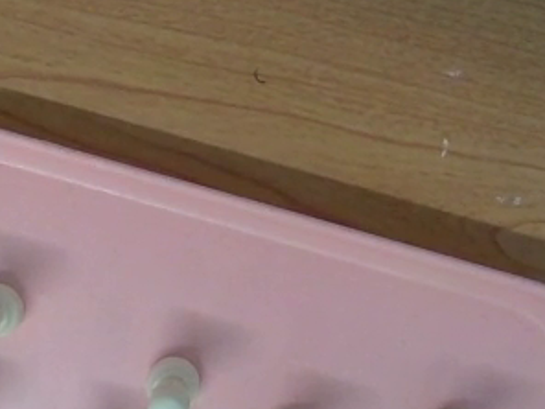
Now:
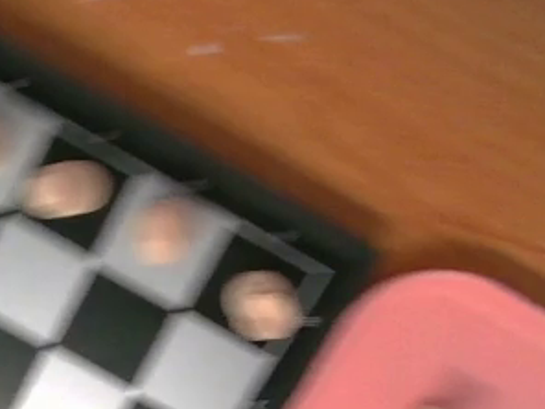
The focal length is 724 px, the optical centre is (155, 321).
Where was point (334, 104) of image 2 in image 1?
out of view
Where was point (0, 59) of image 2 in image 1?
out of view
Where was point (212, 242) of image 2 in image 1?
out of view
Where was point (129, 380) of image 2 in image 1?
out of view
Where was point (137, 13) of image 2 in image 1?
out of view
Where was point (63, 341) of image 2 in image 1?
out of view
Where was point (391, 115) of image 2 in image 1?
out of view
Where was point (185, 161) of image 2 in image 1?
out of view
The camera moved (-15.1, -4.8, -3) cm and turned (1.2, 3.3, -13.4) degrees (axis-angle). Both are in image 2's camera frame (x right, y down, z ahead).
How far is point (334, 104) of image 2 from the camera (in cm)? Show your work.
Same point in image 1: out of view, so can't triangulate
Depth by eye: about 22.9 cm
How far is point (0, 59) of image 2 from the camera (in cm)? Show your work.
Same point in image 1: out of view, so can't triangulate
Depth by eye: about 21.9 cm
